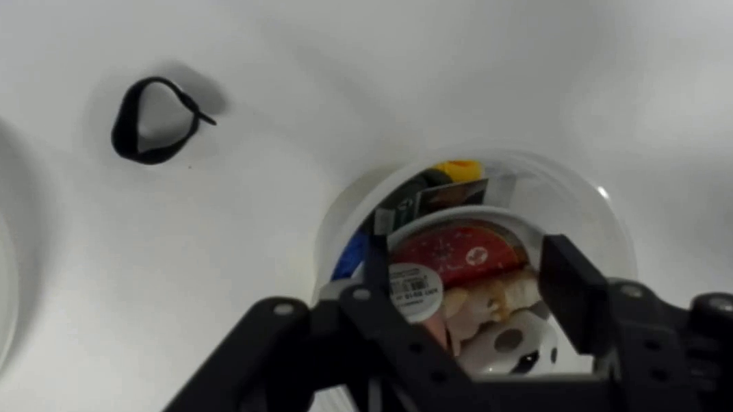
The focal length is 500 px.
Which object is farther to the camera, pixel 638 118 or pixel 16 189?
pixel 638 118

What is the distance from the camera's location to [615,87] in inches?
9.60

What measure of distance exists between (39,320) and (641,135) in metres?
0.283

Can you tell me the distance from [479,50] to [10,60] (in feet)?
0.584

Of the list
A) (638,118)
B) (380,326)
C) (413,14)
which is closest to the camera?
(380,326)

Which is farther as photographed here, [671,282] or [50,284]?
[671,282]

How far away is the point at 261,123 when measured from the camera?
200mm

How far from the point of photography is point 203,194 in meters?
0.199

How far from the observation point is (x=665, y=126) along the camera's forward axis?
257mm

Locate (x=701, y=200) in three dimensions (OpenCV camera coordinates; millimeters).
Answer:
(185, -3, 274)

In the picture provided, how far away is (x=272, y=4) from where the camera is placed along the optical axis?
0.192m

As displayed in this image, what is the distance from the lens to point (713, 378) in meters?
0.115

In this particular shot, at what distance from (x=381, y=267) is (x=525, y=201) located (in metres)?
0.124

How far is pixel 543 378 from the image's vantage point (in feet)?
0.319

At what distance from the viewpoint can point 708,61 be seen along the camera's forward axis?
0.256 metres

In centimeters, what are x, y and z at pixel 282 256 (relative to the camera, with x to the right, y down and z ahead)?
(-3.6, 2.1, 21.4)

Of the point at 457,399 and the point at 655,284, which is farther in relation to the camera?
the point at 655,284

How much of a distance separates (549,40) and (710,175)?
0.424 ft

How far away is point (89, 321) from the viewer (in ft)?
0.648

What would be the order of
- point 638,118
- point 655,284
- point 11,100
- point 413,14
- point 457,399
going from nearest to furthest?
point 457,399, point 11,100, point 413,14, point 638,118, point 655,284

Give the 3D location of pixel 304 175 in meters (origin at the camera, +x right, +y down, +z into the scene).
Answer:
(-0.026, -0.013, 0.209)

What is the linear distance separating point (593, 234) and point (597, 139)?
0.158 ft

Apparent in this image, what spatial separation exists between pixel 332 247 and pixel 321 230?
11 mm
